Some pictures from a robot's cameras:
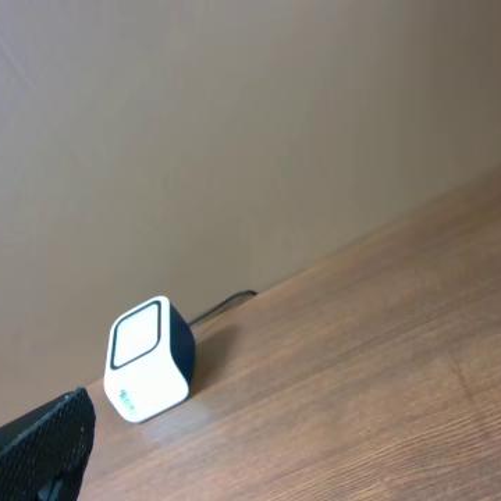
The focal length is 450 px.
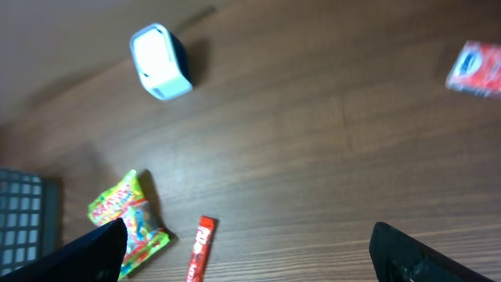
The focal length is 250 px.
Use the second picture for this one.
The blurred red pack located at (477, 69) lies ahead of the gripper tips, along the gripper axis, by 252 millimeters.
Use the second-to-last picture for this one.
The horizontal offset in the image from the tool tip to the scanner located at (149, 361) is 178 millimeters to the left.
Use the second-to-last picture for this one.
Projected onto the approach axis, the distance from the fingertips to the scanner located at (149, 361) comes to 323 millimeters.
